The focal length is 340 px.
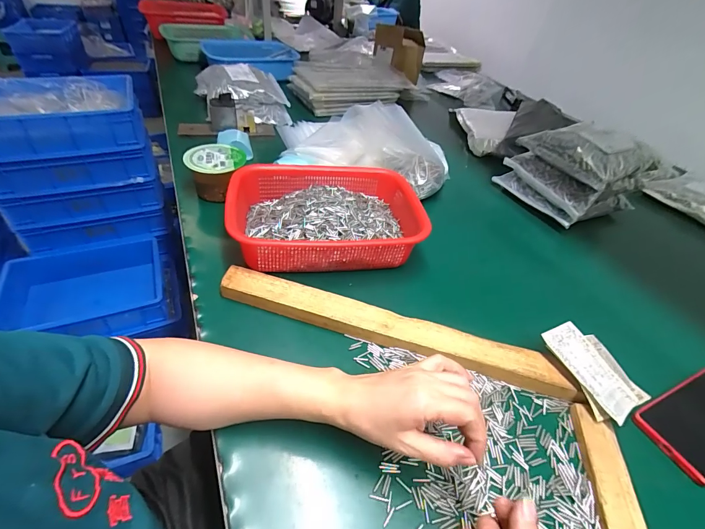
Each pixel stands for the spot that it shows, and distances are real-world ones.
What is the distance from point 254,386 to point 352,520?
141mm

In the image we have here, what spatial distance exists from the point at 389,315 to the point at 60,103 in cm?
112.2

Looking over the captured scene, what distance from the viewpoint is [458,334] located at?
42.5cm

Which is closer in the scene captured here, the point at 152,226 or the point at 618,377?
the point at 618,377

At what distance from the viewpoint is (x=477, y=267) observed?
1.796ft

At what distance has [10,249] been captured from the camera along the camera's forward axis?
1273mm

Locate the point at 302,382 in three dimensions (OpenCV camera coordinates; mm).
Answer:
(-46, 108, 312)

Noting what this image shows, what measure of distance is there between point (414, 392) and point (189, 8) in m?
1.631

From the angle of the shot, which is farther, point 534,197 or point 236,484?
point 534,197

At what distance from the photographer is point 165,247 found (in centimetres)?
118.1

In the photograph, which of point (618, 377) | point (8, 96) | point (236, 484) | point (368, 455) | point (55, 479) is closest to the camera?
point (55, 479)

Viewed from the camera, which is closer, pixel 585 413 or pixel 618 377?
pixel 585 413

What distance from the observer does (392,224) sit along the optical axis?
1.898ft

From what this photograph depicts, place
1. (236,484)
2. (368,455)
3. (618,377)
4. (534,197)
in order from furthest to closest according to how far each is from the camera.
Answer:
(534,197) > (618,377) > (368,455) > (236,484)

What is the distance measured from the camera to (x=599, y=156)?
622 millimetres

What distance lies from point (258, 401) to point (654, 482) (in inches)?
15.41

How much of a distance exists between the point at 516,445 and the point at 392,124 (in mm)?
498

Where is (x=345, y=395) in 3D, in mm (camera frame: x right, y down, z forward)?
(-6, 114, 299)

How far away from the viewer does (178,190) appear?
61.4 cm

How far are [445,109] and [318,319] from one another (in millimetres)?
950

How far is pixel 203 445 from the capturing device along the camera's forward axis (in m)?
0.470

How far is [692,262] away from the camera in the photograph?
630mm

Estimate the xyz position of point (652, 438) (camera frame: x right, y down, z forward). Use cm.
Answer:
(31.9, 18.6, 37.8)
